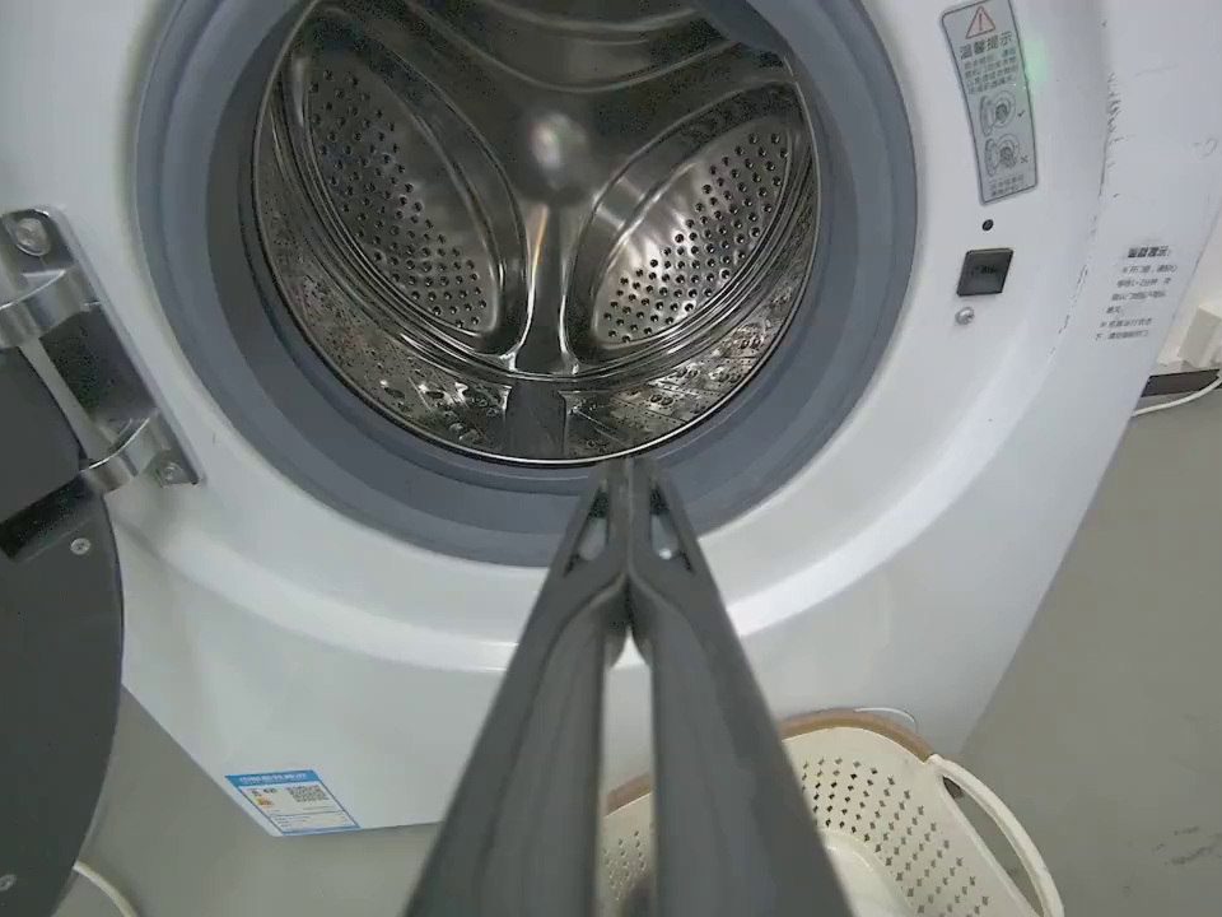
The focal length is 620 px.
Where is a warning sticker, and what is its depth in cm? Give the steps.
Pixel: (1002, 84)
Edge pixels: (966, 106), (1027, 92)
Size in pixels = sqrt((1027 - 966)**2 + (106 - 92)**2) = 63 px
Physical size ~ 2.6 cm
Distance from the camera = focal length * physical size / size in pixels = 620 * 2.6 / 63 = 25.6 cm
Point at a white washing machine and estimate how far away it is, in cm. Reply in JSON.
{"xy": [323, 259], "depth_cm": 37.6}
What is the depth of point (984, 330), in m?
0.31
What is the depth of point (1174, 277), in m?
0.28
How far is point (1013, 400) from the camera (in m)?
0.32
